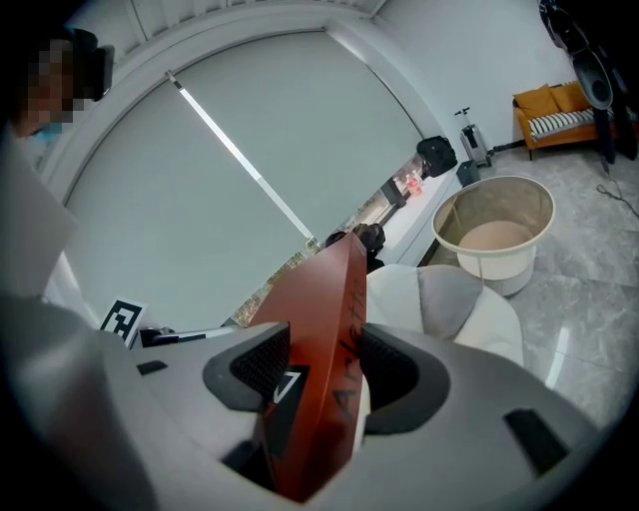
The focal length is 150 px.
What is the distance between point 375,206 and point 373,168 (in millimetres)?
362

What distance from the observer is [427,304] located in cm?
53.4

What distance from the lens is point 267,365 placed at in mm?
69

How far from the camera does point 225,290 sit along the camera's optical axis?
2.593 ft

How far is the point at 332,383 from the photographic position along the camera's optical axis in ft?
0.224

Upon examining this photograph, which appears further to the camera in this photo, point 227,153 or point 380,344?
point 227,153

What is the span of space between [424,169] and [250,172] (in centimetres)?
158.4

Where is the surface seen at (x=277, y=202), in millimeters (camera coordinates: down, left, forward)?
(-305, 293, 854)

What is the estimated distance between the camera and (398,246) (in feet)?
3.076

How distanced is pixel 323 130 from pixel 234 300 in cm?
128.9

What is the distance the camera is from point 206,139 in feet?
2.151

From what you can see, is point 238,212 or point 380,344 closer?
point 380,344

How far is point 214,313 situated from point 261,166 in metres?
0.948

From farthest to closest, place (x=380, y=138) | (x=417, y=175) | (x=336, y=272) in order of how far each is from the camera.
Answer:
(x=417, y=175) > (x=380, y=138) > (x=336, y=272)

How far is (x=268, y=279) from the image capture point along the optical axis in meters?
0.874

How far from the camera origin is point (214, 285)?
30.17 inches

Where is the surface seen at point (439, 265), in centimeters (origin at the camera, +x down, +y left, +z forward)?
(5.4, -47.6, 54.8)

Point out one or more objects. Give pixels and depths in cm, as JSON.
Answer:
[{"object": "book", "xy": [320, 339], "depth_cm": 9.1}, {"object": "sofa", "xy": [449, 304], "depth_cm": 46.5}]
